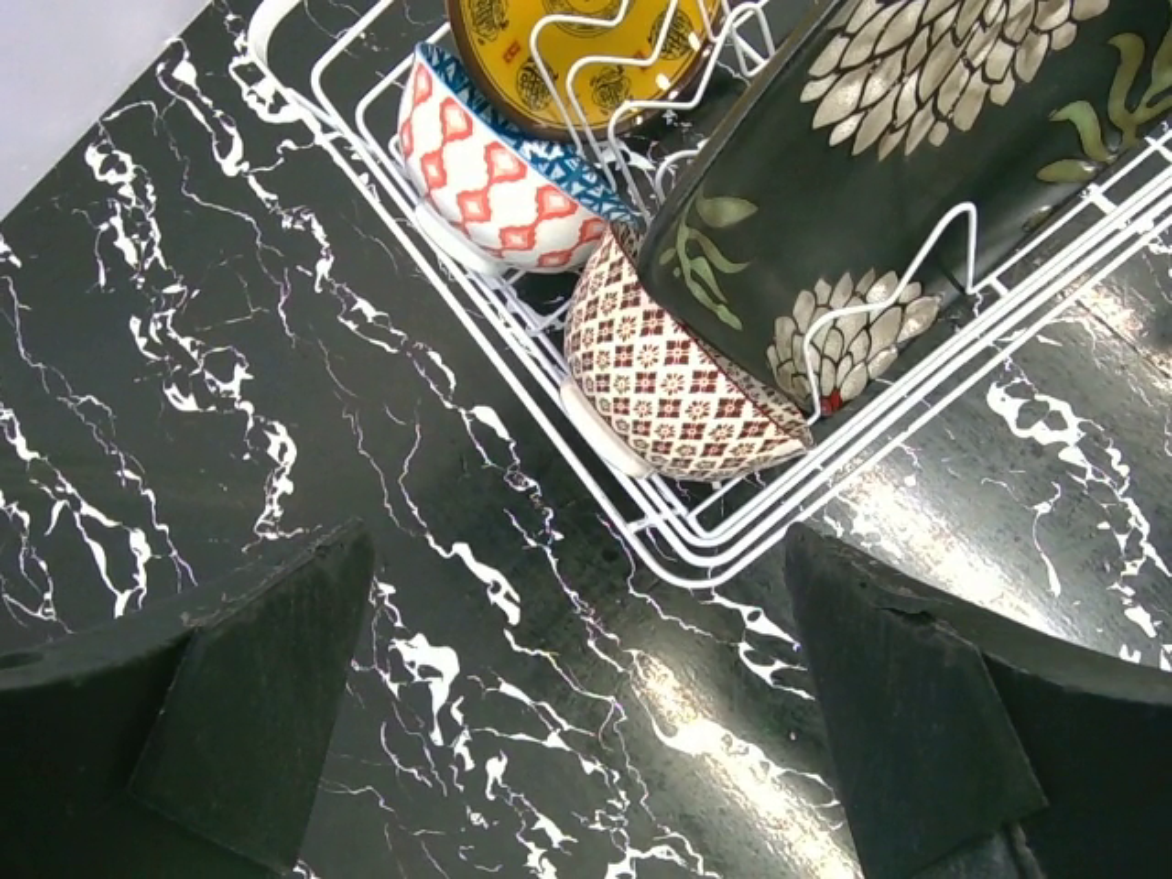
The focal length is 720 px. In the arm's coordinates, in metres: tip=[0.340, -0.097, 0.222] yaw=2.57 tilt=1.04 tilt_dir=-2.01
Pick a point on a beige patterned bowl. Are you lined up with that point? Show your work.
Beige patterned bowl: at (652, 398)
Going straight down, the gripper lands at: (672, 553)
Offset right in the picture: about 0.006 m (as if seen from straight overhead; perspective puts the point's pixel left of the landing spot)
Offset up in the picture: about 0.049 m
Picture right, in the arm's axes = (cos(yaw), sin(yaw)) = (cos(2.57), sin(2.57)) = (-0.841, 0.541)
Picture up, in the arm's axes = (-sin(yaw), cos(yaw)) = (-0.541, -0.841)
Move = offset right * picture right + offset up * picture up = 0.006 * (-0.841, 0.541) + 0.049 * (-0.541, -0.841) = (-0.032, -0.038) m
Target = tip + move = (0.340, -0.097) + (-0.032, -0.038) = (0.308, -0.135) m
Length of the move = sqrt((-0.032)^2 + (-0.038)^2) = 0.050 m
Lined up (within 0.02 m)? 0.050 >= 0.02, so no
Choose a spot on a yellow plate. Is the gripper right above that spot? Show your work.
Yellow plate: at (489, 28)
Going straight down, the gripper lands at: (672, 553)
Offset right in the picture: about -0.070 m
Offset up in the picture: about 0.226 m
Picture right, in the arm's axes = (cos(yaw), sin(yaw)) = (cos(2.57), sin(2.57)) = (-0.841, 0.541)
Picture up, in the arm's axes = (-sin(yaw), cos(yaw)) = (-0.541, -0.841)
Move = offset right * picture right + offset up * picture up = -0.070 * (-0.841, 0.541) + 0.226 * (-0.541, -0.841) = (-0.063, -0.228) m
Target = tip + move = (0.340, -0.097) + (-0.063, -0.228) = (0.277, -0.325) m
Length of the move = sqrt((-0.063)^2 + (-0.228)^2) = 0.237 m
Lined up (within 0.02 m)? 0.237 >= 0.02, so no
